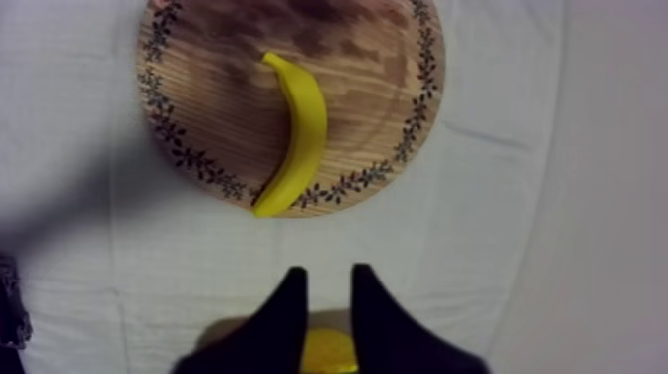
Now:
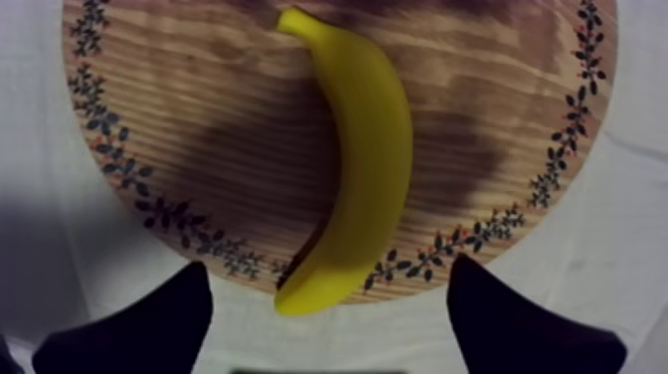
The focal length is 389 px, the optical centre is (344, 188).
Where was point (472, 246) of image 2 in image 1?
[362, 183]
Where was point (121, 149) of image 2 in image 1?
[168, 118]
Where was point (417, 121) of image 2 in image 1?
[328, 112]
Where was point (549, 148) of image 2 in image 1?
[403, 128]
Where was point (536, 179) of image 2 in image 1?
[397, 145]
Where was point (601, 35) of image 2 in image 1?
[434, 65]
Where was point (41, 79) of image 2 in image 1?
[113, 72]
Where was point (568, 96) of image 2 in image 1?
[413, 99]
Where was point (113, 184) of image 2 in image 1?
[159, 139]
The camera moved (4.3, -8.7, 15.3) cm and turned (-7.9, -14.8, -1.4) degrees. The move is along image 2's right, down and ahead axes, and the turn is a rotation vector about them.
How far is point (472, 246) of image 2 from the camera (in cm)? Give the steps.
Same point in image 1: (362, 183)
Lens distortion: small
Corrected for the turn = (362, 183) rotated by (7.9, 14.8, 1.4) degrees = (468, 129)
Shift in y = 129 - 246 = -117 px
Pixels from centre = 129 - 188 = -59 px
Depth = (focal length * move down - pixels from centre * move ahead) / shift = (389 * (-8.7) - (-59) * 15.3) / (-117) = (-3384.3 - (-902.7)) / (-117) = -2481.6 / (-117) = 21.2 cm
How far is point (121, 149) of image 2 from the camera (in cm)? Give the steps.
Same point in image 1: (168, 118)
Lens distortion: too large to triangulate
Depth by eye: about 17.0 cm
